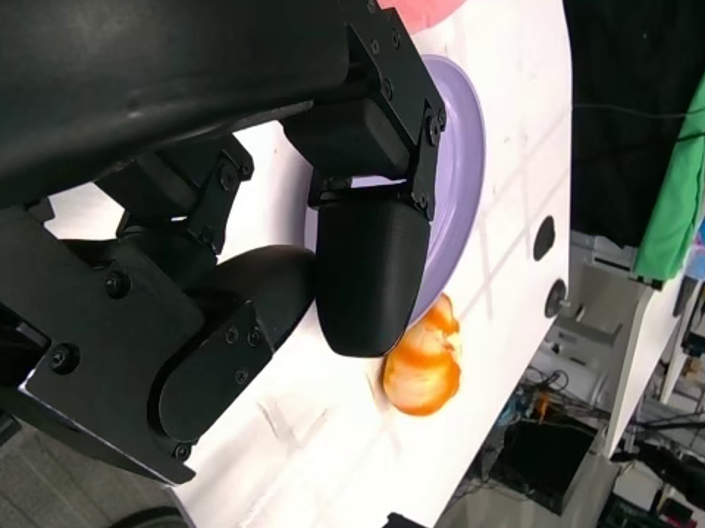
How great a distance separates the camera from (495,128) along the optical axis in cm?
51.5

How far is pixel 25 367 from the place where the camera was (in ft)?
0.249

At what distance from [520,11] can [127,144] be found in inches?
19.51

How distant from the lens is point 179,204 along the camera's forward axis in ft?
0.397

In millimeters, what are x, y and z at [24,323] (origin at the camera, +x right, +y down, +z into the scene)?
(-42, 8, 75)

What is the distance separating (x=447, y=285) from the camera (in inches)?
21.14

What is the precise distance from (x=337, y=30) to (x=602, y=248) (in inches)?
42.32

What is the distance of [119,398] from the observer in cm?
8.7

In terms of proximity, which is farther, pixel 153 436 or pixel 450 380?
pixel 450 380

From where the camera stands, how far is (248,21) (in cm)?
7.6

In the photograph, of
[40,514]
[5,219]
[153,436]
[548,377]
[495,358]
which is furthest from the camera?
[548,377]

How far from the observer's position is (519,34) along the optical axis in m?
0.496

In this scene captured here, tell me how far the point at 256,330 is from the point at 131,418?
0.097 ft

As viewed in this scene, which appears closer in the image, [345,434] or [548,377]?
[345,434]

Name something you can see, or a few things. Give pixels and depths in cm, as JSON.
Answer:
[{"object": "plate", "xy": [461, 166], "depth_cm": 45.7}]

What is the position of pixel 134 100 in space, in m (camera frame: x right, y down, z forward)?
(-0.024, -0.018, 0.065)

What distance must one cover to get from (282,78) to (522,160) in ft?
1.766

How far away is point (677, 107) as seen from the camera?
2.758 ft
